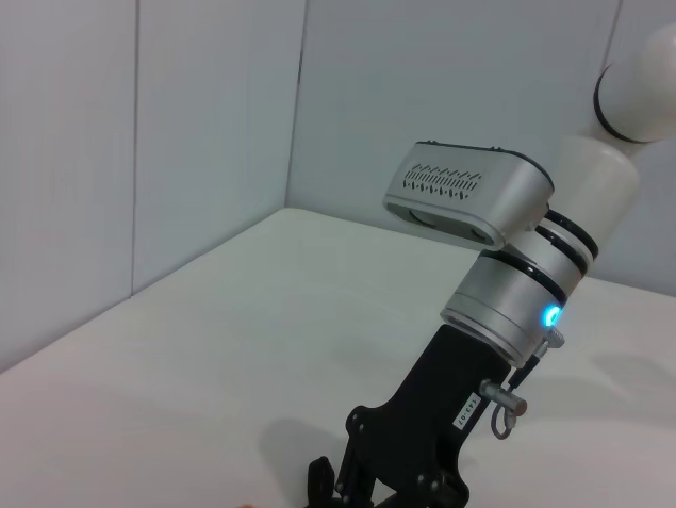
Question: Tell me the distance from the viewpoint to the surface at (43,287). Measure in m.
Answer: Approximately 0.534 m.

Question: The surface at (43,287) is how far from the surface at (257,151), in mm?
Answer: Approximately 380 mm.

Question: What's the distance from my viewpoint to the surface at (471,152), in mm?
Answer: Approximately 363 mm.

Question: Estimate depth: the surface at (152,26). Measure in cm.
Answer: Approximately 57.9 cm.

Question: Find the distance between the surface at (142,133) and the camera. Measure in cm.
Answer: Approximately 60.4 cm.

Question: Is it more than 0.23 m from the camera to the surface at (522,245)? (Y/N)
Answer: Y.

